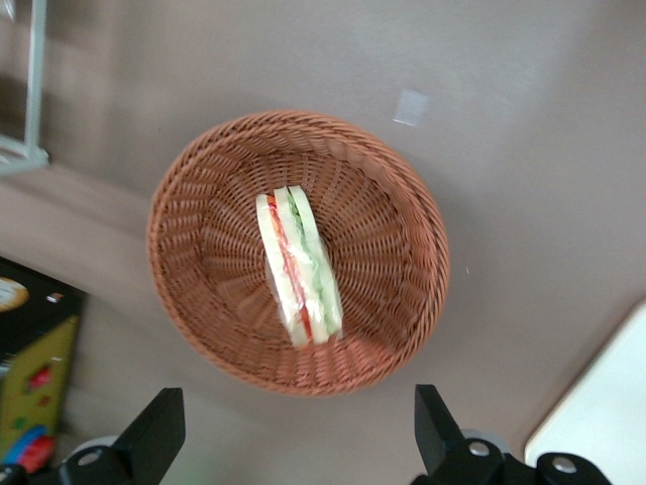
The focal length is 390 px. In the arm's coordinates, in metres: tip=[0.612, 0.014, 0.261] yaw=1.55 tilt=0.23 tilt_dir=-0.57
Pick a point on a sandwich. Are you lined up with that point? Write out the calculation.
Sandwich: pixel (298, 267)
Going straight down, the gripper lands at: (342, 212)
Offset right in the picture ≈ -0.032 m
Offset up in the picture ≈ -0.030 m
Picture right, in the arm's axes = (cos(yaw), sin(yaw)) = (cos(1.55), sin(1.55)) = (0.021, 1.000)
Picture up, in the arm's axes = (-sin(yaw), cos(yaw)) = (-1.000, 0.021)
Move = offset right * picture right + offset up * picture up = -0.032 * (0.021, 1.000) + (-0.030) * (-1.000, 0.021) = (0.029, -0.033) m
Target = tip + move = (0.612, 0.014) + (0.029, -0.033) = (0.641, -0.019) m
Length of the move = sqrt(0.029^2 + (-0.033)^2) = 0.044 m
Lined up (within 0.02 m)? 0.044 >= 0.02, so no
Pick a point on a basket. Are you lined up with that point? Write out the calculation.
Basket: pixel (193, 304)
Going straight down, the gripper lands at: (342, 212)
Offset right in the picture ≈ -0.161 m
Offset up in the picture ≈ -0.101 m
Picture right, in the arm's axes = (cos(yaw), sin(yaw)) = (cos(1.55), sin(1.55)) = (0.021, 1.000)
Picture up, in the arm's axes = (-sin(yaw), cos(yaw)) = (-1.000, 0.021)
Move = offset right * picture right + offset up * picture up = -0.161 * (0.021, 1.000) + (-0.101) * (-1.000, 0.021) = (0.098, -0.163) m
Target = tip + move = (0.612, 0.014) + (0.098, -0.163) = (0.710, -0.149) m
Length of the move = sqrt(0.098^2 + (-0.163)^2) = 0.190 m
Lined up (within 0.02 m)? 0.190 >= 0.02, so no
